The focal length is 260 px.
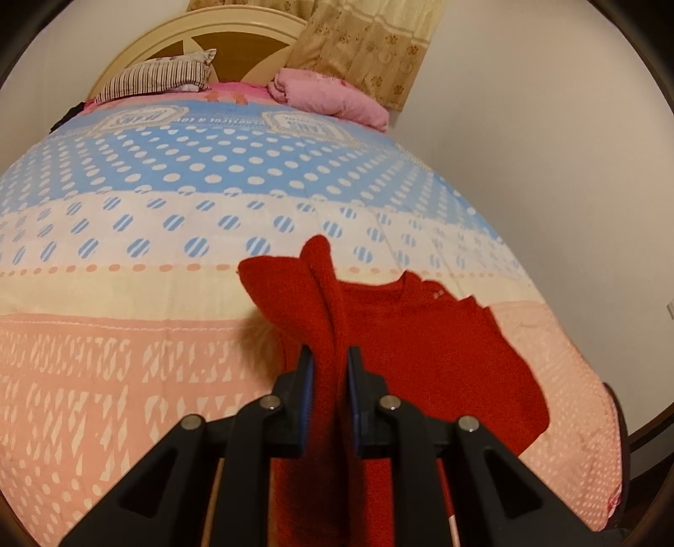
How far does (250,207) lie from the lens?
1.114ft

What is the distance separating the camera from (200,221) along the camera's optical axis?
11.40 inches

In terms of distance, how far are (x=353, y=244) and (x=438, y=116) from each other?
187.0 cm

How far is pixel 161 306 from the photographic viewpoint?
0.21 metres

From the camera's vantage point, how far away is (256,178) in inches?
15.86

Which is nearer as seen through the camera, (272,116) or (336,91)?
(272,116)

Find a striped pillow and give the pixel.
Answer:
(160,75)

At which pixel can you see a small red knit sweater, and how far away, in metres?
(421,349), 0.255 metres

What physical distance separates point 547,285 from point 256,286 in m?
1.39

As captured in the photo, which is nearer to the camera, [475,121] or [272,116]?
[272,116]

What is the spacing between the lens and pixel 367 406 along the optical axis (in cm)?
7.7

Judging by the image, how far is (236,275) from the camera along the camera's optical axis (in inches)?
10.20

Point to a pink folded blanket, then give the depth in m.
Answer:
(332,96), 0.905 m

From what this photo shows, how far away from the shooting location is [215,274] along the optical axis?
25.0cm

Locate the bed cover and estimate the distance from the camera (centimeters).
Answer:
(168, 210), 28.3 centimeters

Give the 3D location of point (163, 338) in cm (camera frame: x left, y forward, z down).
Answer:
(14.4, 18.8, 4.5)

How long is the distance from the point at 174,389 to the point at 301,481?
135 mm

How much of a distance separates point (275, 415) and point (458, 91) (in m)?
2.15

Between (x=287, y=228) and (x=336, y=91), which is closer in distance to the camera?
(x=287, y=228)

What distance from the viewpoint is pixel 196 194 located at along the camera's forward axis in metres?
0.33

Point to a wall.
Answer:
[547,147]

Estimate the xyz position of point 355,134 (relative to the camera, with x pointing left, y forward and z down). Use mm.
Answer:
(-98, 841, -575)
